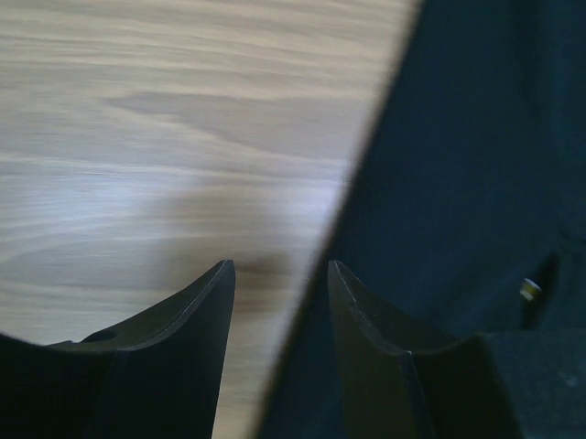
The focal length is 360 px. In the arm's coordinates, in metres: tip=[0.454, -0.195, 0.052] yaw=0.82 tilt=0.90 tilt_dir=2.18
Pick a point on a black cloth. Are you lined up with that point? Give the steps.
Black cloth: pixel (464, 208)
Where the gripper would land if lowered straight down: (266, 261)
Error right in the image ~ 0.111 m
Error up in the image ~ 0.028 m
Image right, in the arm's axes = (cos(yaw), sin(yaw)) = (cos(0.82), sin(0.82)) = (0.682, 0.731)
Image up, in the arm's axes = (-sin(yaw), cos(yaw)) = (-0.731, 0.682)
Move = error right * image right + error up * image up = 0.111 * (0.682, 0.731) + 0.028 * (-0.731, 0.682) = (0.055, 0.100) m
Target = tip + move = (0.454, -0.195) + (0.055, 0.100) = (0.509, -0.095) m
Length of the move = sqrt(0.055**2 + 0.100**2) = 0.114 m
Lined up (within 0.02 m)? 0.114 >= 0.02, so no
